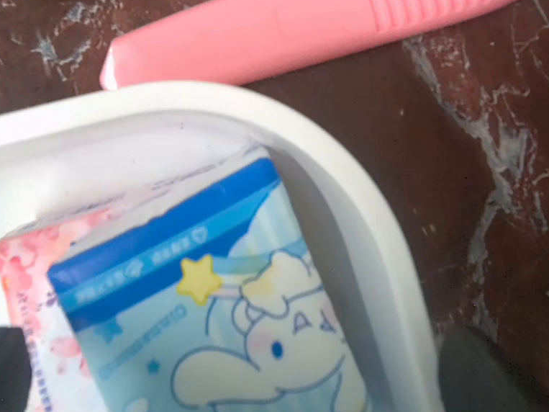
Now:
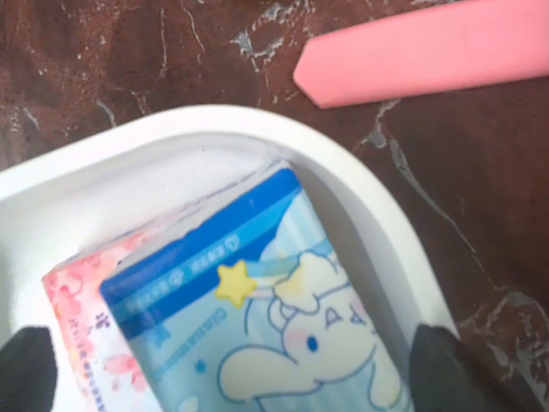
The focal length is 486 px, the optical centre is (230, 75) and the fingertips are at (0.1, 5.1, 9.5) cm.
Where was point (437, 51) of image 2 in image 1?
[251, 36]
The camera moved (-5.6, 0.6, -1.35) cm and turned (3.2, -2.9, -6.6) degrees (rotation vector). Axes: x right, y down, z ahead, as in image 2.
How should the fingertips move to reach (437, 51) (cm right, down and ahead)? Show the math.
Same point in image 1: (251, 36)
Lens distortion: small
Without the rotation = (251, 36) rotated by (-3.2, 2.9, 6.6) degrees = (278, 67)
Shift in x = 278 − 437 = -159 px
Pixels from centre = 278 − 230 = 48 px
Depth = (focal length × move right − pixels from centre × move ahead) / shift = (486 × (-5.6) − 48 × (-1.35)) / (-159) = (-2721.6 − (-64.8)) / (-159) = -2656.8 / (-159) = 16.7 cm
Right of the camera = (x − centre x) × depth / focal length = (437 − 230) × 16.7 / 486 = 7.1 cm
Down from the camera = (y − centre y) × depth / focal length = (51 − 75) × 16.7 / 486 = -0.8 cm
Offset = (right, down, depth) − fingertips = (7.1, -0.8, 16.7) − (0.1, 5.1, 9.5) = (7.0, -5.9, 7.2) cm
Between the fingers? no
